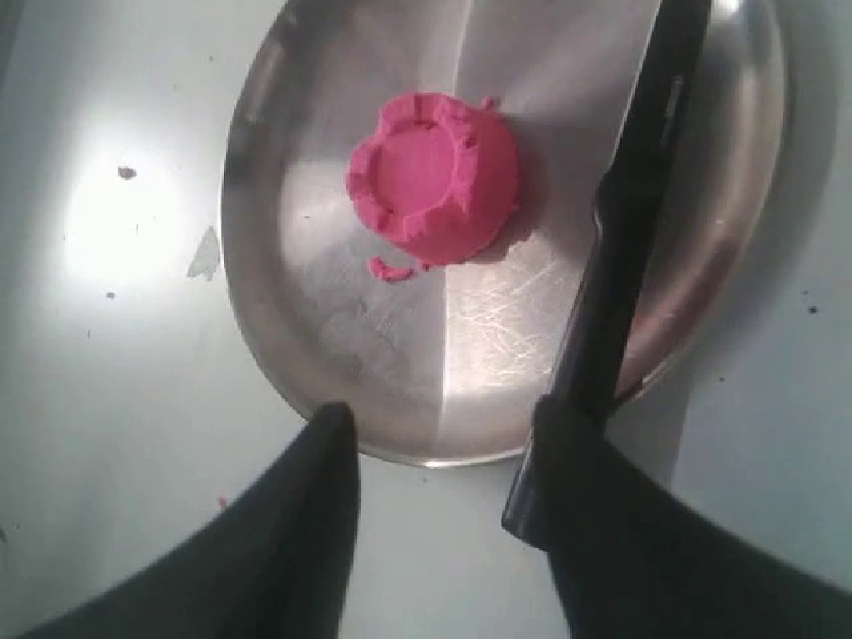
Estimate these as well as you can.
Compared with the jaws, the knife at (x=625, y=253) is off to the right.
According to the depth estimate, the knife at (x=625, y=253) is 21 centimetres from the camera.
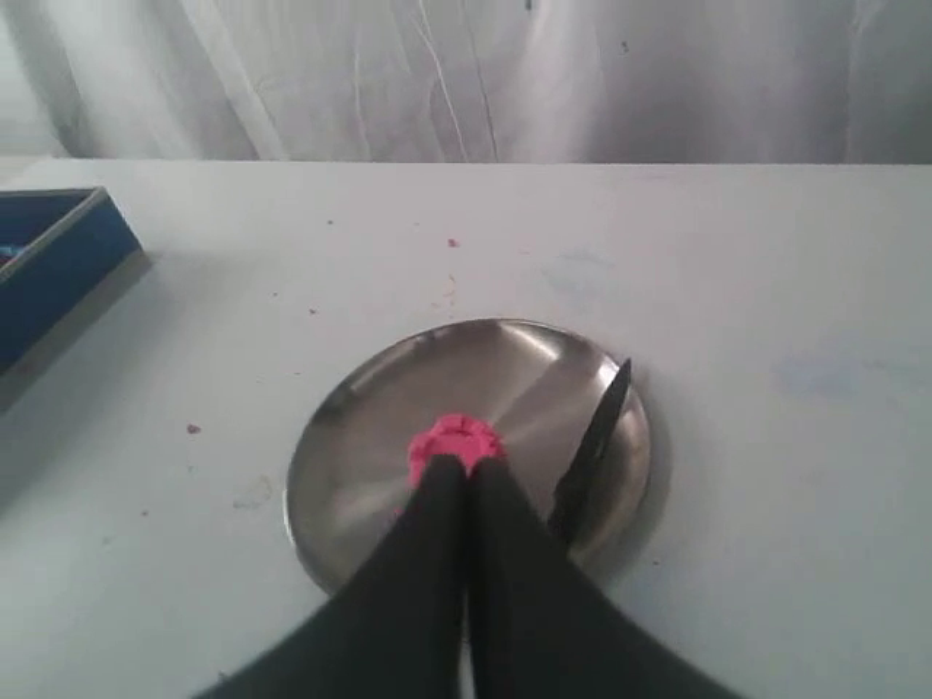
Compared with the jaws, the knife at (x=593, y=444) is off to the right.
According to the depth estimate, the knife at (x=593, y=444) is 51 centimetres from the camera.
